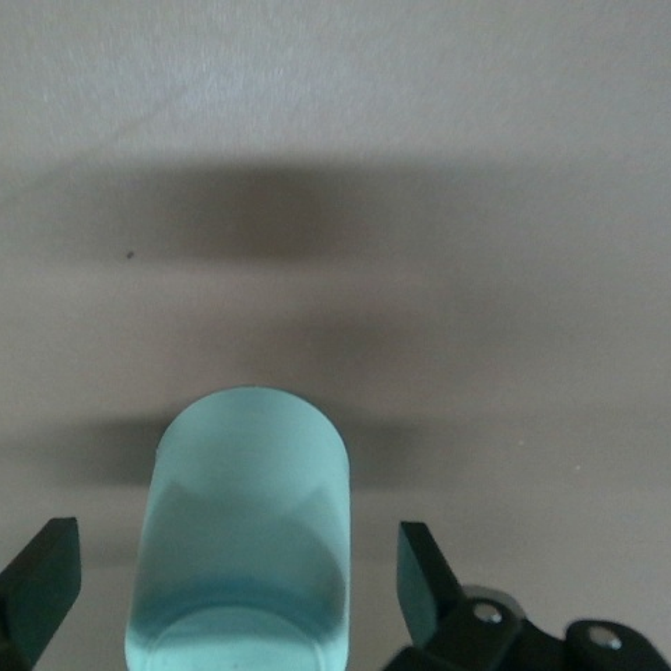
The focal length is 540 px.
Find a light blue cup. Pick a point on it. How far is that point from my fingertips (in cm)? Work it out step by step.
Where the fingertips would meet: pixel (244, 534), depth ~ 16.4 cm
Light blue cup: pixel (243, 566), depth ~ 12.5 cm
Forward = object depth - fingertip depth = 12.5 - 16.4 = -3.9 cm
Right of the fingertips ~ 0.2 cm
Down from the fingertips ~ -0.7 cm
Distance = sqrt(forward**2 + right**2 + down**2) = sqrt((-3.9)**2 + 0.2**2 + (-0.7)**2) = 4.0 cm
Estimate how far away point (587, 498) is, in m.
0.21
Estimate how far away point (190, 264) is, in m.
0.18
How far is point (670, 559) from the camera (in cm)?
22.0
